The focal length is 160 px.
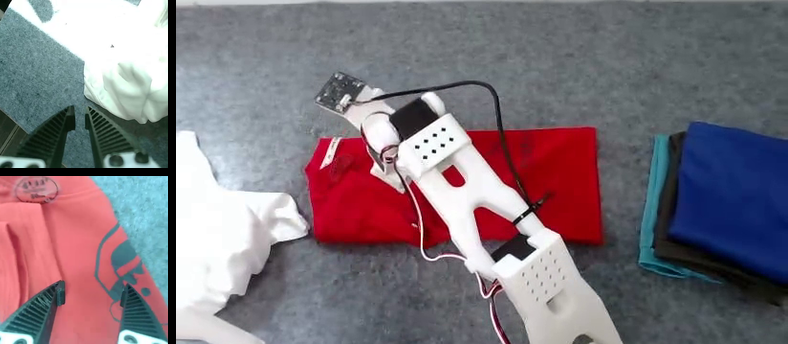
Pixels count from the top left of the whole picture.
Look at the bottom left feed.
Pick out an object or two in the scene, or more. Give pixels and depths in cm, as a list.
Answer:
- red shirt (76, 239): 15.0 cm

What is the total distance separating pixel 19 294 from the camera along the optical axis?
0.14 metres

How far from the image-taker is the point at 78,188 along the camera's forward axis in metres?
0.14

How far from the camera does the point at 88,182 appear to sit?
0.483ft

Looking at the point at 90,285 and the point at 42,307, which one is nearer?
the point at 42,307

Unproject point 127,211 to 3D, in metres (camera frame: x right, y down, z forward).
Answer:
(0.045, -0.049, 0.164)

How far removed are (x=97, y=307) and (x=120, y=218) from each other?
0.10 meters

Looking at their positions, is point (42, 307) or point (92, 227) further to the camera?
point (92, 227)

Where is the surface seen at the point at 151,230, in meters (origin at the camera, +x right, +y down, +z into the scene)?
(0.071, -0.031, 0.172)

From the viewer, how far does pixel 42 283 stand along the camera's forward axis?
0.481 ft

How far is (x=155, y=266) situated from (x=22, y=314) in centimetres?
14.9

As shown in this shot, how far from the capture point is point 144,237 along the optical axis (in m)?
0.17

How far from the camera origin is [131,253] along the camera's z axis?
0.519ft

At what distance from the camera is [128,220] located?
16.6cm

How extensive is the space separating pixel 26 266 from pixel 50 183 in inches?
3.11

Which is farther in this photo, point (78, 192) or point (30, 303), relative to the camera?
point (78, 192)

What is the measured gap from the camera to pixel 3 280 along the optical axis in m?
0.14

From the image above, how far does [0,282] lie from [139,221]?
14.8 cm
